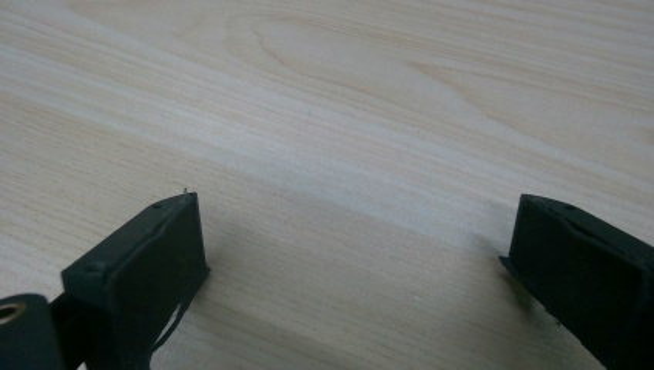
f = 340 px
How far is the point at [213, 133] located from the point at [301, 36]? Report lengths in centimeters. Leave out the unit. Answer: 5.9
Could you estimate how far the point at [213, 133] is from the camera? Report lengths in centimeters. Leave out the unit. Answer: 12.0
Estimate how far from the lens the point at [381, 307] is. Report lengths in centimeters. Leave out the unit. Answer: 9.3
